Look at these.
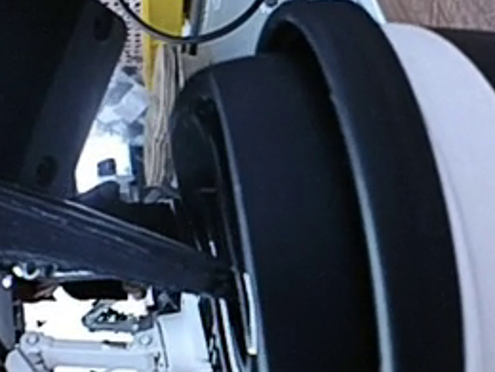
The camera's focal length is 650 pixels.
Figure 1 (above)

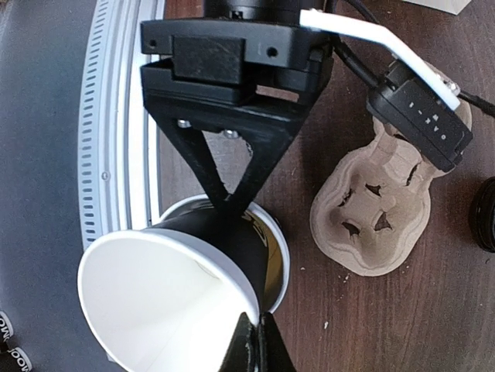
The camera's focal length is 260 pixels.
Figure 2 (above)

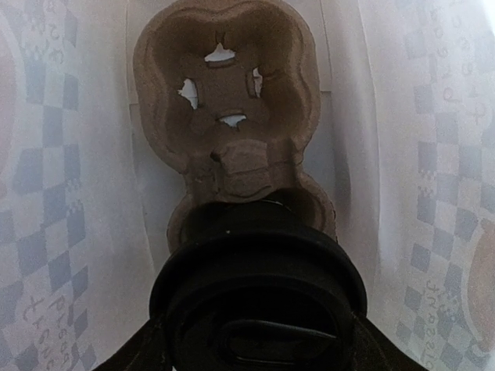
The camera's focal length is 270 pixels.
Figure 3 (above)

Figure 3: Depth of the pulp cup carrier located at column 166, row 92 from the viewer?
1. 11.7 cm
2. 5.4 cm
1.
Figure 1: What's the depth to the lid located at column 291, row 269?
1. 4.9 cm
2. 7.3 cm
2.
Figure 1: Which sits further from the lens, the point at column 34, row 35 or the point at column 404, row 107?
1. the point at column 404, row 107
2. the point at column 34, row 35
2.
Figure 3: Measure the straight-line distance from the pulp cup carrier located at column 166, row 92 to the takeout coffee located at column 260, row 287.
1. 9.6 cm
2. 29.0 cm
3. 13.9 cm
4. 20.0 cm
1.
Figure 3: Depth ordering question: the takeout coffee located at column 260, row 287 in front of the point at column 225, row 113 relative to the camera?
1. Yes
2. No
1.
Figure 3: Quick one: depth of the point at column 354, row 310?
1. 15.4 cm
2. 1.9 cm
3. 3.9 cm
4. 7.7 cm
4.
